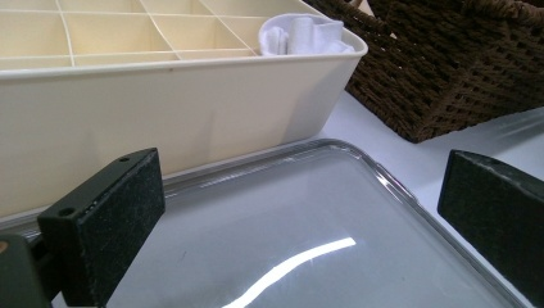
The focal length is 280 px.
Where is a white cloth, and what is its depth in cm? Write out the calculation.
Position in the image: (293, 34)
Endpoints: (259, 35), (341, 32)
Span in the image = sqrt((341 - 259)**2 + (35 - 32)**2) = 82 px
Physical span ~ 6.0 cm
Depth = focal length * physical span / span in the image = 280 * 6.0 / 82 = 20.5 cm
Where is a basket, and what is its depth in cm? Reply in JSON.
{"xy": [448, 73], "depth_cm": 21.5}
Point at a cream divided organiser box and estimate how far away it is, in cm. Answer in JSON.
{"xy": [132, 75], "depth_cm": 11.3}
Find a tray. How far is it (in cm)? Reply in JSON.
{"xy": [293, 227], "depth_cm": 16.4}
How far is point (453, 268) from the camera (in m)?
0.17
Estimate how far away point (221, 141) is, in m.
0.17
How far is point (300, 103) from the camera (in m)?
0.18
